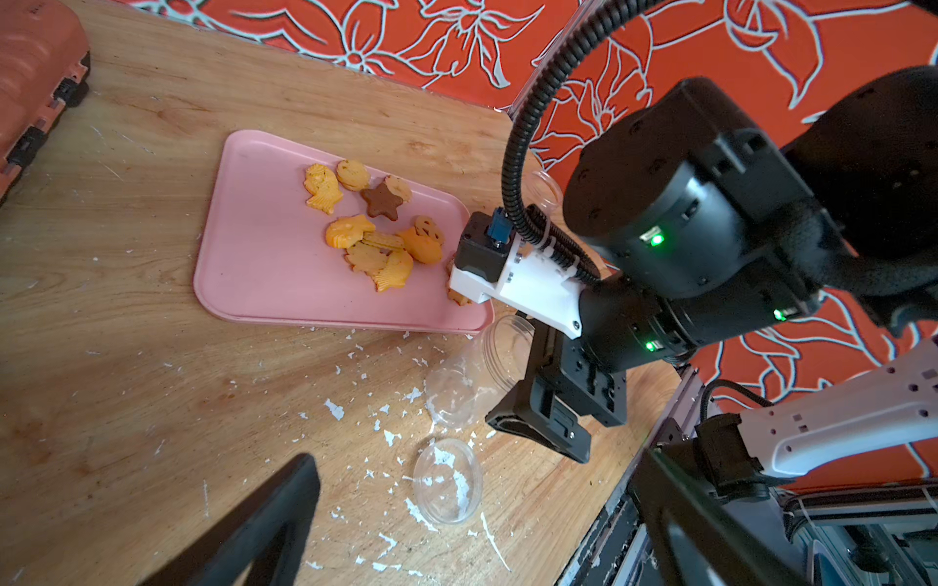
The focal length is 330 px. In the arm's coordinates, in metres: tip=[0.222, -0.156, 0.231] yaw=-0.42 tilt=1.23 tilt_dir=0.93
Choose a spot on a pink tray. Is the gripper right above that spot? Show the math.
Pink tray: pixel (271, 275)
Spot straight below the gripper: (312, 532)
Offset right in the image: about -0.093 m
Offset up in the image: about 0.181 m
Image right, in the arm's axes = (cos(yaw), sin(yaw)) = (cos(-0.42), sin(-0.42)) = (0.913, -0.408)
Image up, in the arm's axes = (-sin(yaw), cos(yaw)) = (0.408, 0.913)
Move = offset right * image right + offset up * image up = -0.093 * (0.913, -0.408) + 0.181 * (0.408, 0.913) = (-0.011, 0.203) m
Target = tip + move = (0.222, -0.156) + (-0.011, 0.203) = (0.211, 0.047) m
Length of the move = sqrt((-0.011)^2 + 0.203^2) = 0.203 m
Lined up (within 0.02 m)? 0.203 >= 0.02, so no
